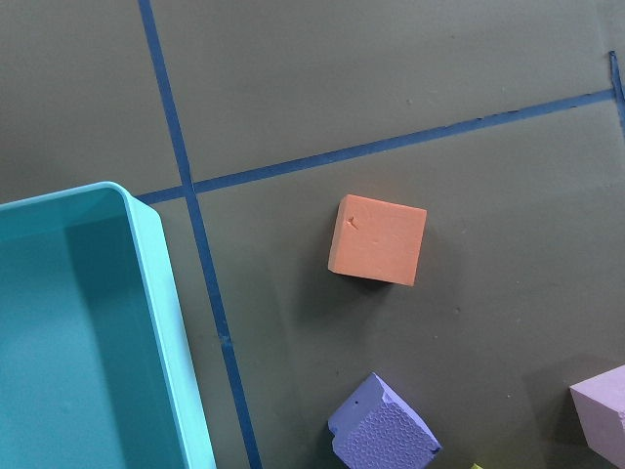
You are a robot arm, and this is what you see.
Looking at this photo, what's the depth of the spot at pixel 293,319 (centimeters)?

Roughly 39.9 cm from the viewpoint.

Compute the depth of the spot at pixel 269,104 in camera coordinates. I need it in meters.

Somewhere near 0.397 m.

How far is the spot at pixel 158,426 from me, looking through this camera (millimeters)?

I'd say 388 mm.

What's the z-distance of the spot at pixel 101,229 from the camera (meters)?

Around 0.386 m.

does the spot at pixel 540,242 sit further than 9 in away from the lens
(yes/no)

yes

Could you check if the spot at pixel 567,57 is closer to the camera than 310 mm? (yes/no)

no

